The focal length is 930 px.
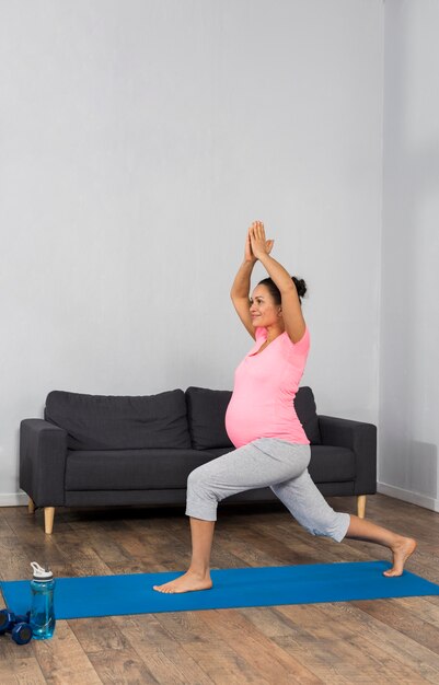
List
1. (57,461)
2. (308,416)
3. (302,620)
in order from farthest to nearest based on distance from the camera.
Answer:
(308,416) > (57,461) > (302,620)

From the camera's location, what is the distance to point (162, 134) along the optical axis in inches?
240

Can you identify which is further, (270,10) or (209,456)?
(270,10)

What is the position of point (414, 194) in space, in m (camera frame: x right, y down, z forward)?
(1.30, -0.99, 6.19)

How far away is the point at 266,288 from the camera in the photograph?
377 cm

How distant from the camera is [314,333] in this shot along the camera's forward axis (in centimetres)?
645

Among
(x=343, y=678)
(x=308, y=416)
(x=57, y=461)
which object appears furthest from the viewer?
(x=308, y=416)

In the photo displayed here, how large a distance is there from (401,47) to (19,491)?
392cm

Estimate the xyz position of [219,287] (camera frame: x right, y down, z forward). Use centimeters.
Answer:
(0, -37, 620)

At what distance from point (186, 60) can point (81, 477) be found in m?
2.90

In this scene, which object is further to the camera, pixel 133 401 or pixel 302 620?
pixel 133 401

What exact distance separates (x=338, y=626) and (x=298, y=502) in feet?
2.14

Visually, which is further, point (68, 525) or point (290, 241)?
point (290, 241)

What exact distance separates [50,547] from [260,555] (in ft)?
3.38

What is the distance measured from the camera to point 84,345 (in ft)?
19.4

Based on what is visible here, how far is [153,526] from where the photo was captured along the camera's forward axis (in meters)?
5.20

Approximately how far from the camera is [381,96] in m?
6.62

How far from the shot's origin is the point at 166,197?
20.0ft

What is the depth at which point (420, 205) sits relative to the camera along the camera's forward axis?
6109 mm

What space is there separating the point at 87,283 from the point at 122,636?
3.18 meters

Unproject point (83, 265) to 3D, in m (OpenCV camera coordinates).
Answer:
(-0.87, -0.49, 5.93)

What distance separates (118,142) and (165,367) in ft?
4.88

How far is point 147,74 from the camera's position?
6.09m
